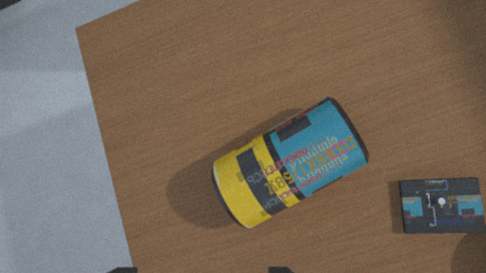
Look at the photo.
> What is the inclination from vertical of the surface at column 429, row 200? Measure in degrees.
90°
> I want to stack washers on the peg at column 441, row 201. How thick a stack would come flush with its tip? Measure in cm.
0.8 centimeters
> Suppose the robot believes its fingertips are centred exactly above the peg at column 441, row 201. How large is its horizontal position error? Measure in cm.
14.3 centimeters
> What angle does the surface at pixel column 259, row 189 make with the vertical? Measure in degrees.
74°
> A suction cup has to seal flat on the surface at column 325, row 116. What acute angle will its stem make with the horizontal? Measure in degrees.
61°
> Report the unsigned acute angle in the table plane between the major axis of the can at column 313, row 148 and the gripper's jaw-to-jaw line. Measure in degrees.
29°
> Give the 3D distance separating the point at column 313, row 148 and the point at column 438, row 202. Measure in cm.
11.9 centimeters
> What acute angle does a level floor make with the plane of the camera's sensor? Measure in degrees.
14°
